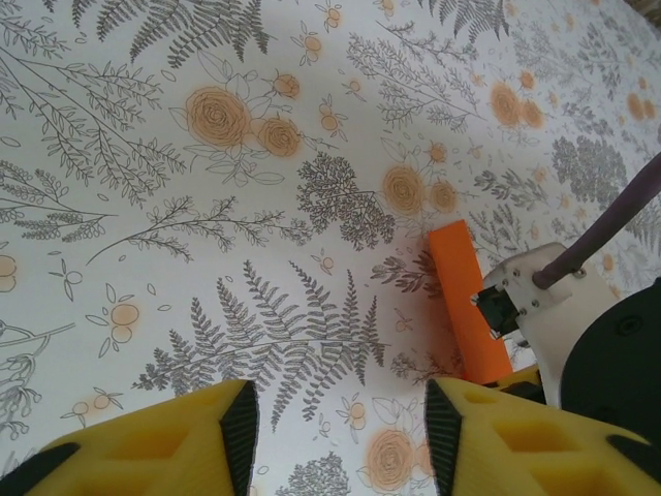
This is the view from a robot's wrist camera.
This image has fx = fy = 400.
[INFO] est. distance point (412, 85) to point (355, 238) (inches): 5.9
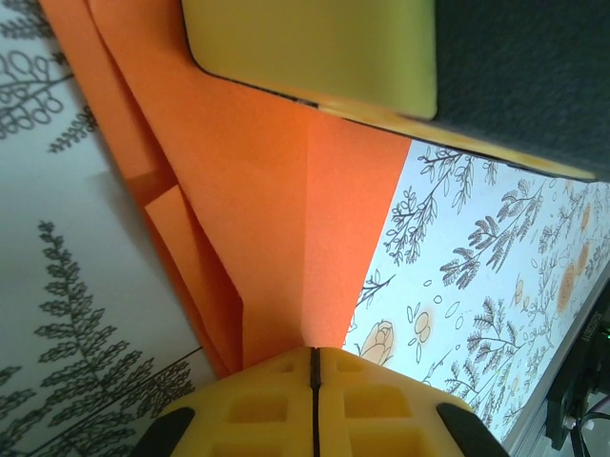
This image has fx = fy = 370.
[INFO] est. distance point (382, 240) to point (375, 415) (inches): 2.0
